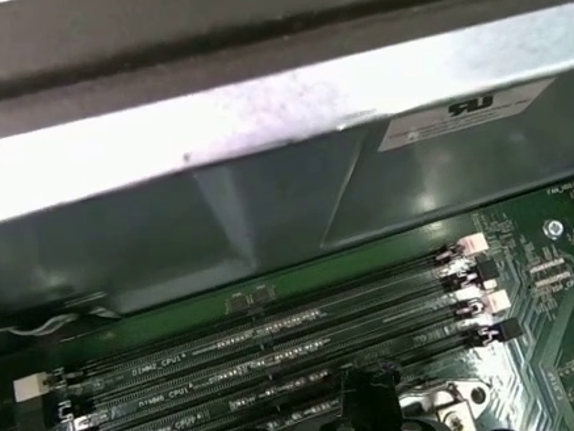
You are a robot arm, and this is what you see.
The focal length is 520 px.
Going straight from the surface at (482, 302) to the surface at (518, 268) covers 0.028 m.
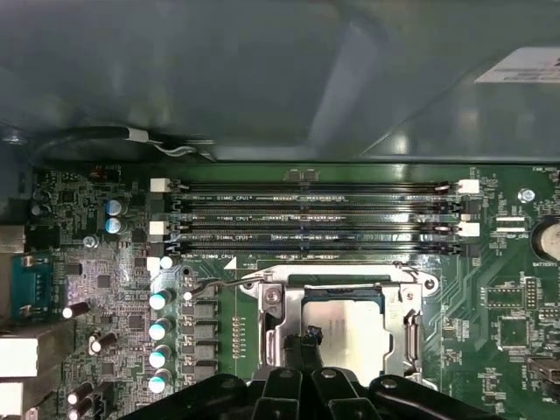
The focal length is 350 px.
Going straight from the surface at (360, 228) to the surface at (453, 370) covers 0.090 m.
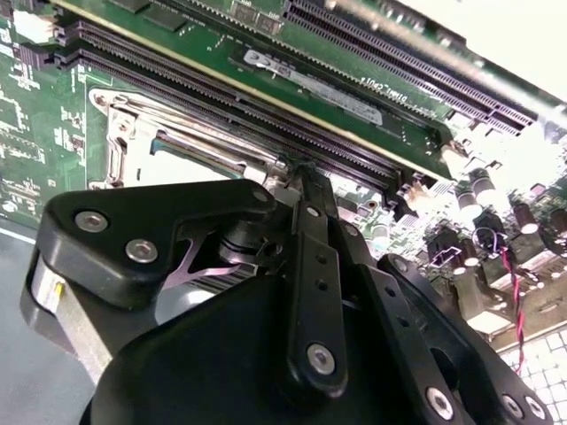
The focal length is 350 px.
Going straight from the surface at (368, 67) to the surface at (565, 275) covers 0.126 m.
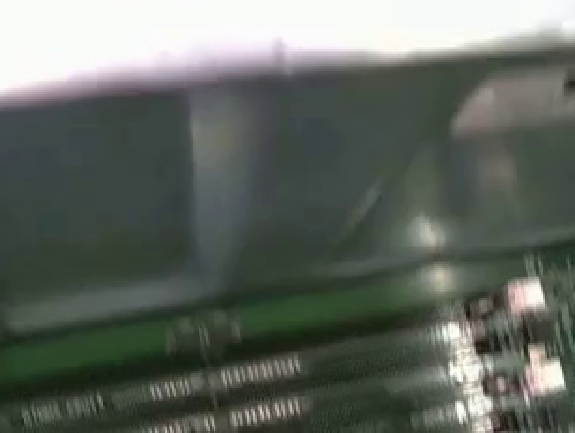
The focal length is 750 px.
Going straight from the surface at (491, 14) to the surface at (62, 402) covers 0.158 m.
